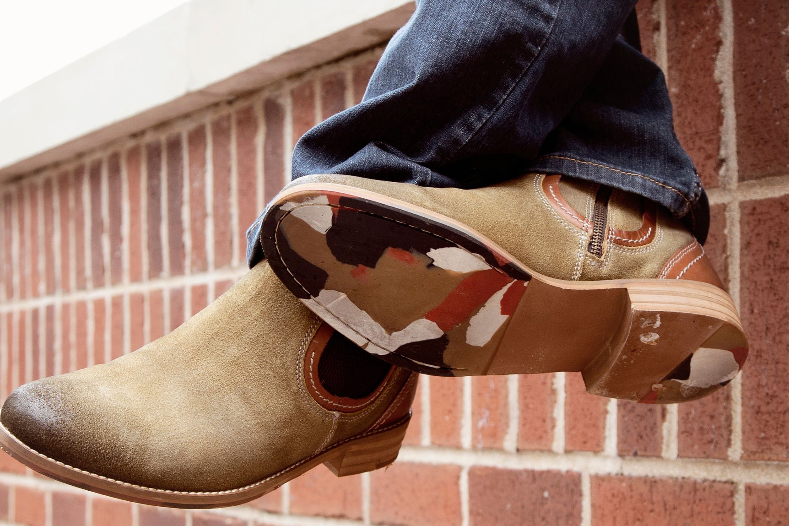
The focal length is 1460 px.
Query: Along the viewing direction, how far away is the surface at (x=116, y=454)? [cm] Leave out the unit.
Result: 80.7
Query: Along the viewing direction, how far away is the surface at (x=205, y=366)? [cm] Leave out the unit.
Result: 84.7
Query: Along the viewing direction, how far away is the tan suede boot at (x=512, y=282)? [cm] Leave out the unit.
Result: 78.4
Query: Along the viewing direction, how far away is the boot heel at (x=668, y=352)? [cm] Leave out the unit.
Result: 84.4
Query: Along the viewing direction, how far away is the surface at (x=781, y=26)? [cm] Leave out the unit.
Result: 102.9
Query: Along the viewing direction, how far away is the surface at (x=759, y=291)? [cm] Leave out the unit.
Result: 103.8
